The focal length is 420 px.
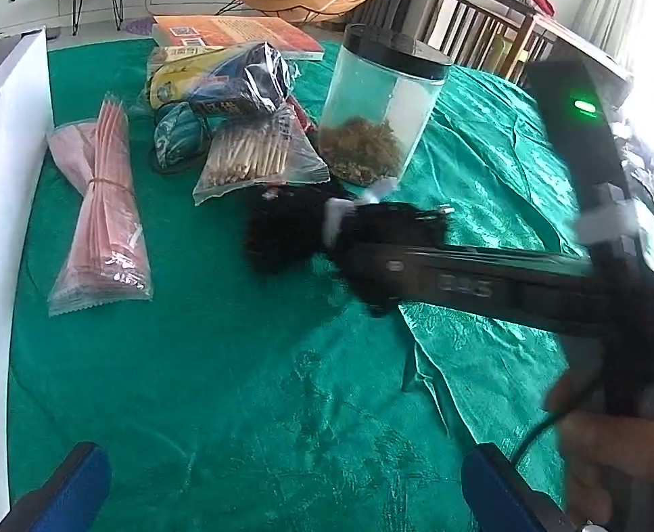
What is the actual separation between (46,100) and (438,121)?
0.44 meters

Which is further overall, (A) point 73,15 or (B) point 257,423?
(A) point 73,15

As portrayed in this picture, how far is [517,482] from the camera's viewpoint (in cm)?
8.4

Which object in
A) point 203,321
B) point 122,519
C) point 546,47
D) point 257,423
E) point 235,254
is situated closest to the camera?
point 122,519

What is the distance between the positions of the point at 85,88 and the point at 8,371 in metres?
0.35

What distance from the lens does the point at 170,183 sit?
296 mm

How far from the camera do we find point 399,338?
0.825 ft

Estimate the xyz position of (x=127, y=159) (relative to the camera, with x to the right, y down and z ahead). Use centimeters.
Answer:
(-14.4, -8.4, 27.8)

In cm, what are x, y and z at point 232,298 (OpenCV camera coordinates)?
(-5.5, 1.8, 24.0)

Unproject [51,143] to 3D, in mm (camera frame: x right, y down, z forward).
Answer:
(-224, -112, 284)

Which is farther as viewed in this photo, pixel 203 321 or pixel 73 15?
pixel 73 15

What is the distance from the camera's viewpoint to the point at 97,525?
13.2 cm

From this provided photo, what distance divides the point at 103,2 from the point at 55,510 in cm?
289.5

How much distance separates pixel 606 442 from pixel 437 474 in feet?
0.32

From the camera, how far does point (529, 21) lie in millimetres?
1754

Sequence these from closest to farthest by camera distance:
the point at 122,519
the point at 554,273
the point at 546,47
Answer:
the point at 554,273 → the point at 122,519 → the point at 546,47

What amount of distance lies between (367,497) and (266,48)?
30.8 cm

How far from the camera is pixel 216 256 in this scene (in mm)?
258

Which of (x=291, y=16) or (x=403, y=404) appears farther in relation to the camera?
(x=291, y=16)

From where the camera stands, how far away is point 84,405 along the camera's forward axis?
0.17 m

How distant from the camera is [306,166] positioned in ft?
0.83

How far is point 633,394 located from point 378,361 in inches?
5.70

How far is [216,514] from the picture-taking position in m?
0.15
